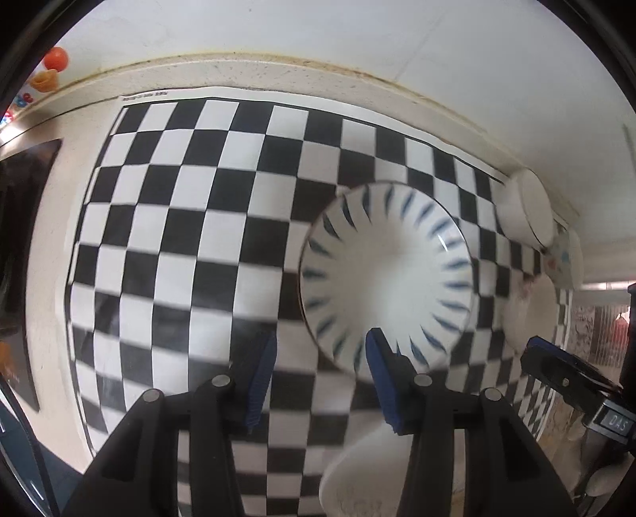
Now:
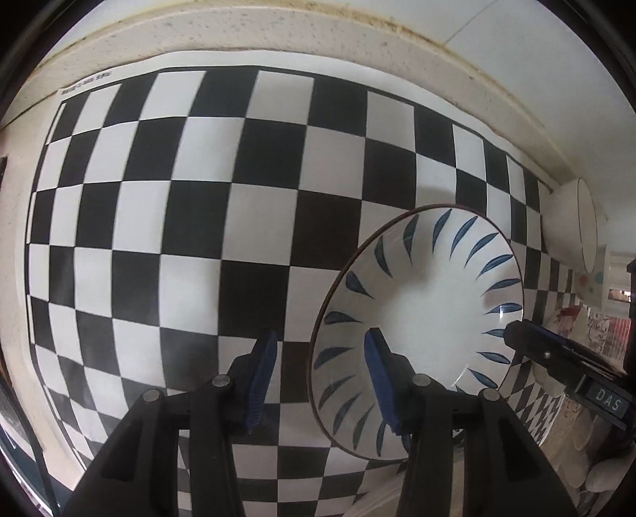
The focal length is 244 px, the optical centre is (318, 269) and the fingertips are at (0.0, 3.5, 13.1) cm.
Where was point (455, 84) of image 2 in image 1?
[406, 109]
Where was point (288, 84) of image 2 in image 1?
[292, 116]
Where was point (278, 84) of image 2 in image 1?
[286, 115]
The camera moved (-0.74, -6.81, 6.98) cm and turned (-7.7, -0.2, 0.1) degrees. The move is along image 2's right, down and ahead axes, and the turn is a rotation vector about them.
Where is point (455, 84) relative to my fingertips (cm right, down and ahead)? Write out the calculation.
Match in image 1: (406, 109)
Lens distortion: too large to triangulate
Depth by eye: about 13.1 cm
Right of the camera: about 11.2 cm
Down from the camera: about -15.1 cm
Offset = (right, down, depth) - fingertips = (11.2, -15.1, 13.1) - (0.0, 3.5, 13.1) = (11.2, -18.6, 0.0) cm
Is that point where the fingertips would close? no
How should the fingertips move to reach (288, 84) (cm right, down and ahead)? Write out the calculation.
Match in image 1: (292, 116)
Lens distortion: large, but it has little effect on this depth
Corrected for the turn = (292, 116) rotated by (7.7, 0.2, -0.1) degrees = (290, 66)
Shift in y = 66 - 84 = -18 px
Pixels from centre = 66 - 269 = -203 px
Depth = (focal length * move down - pixels from centre * move ahead) / shift = (244 * (-6.81) - (-203) * 6.98) / (-18) = (-1661.64 - (-1416.94)) / (-18) = -244.7 / (-18) = 13.6 cm
Right of the camera: about -2.1 cm
Down from the camera: about -13.1 cm
Offset = (right, down, depth) - fingertips = (-2.1, -13.1, 13.6) - (0.0, 3.5, 13.1) = (-2.1, -16.6, 0.5) cm
Is that point where the fingertips would close? no
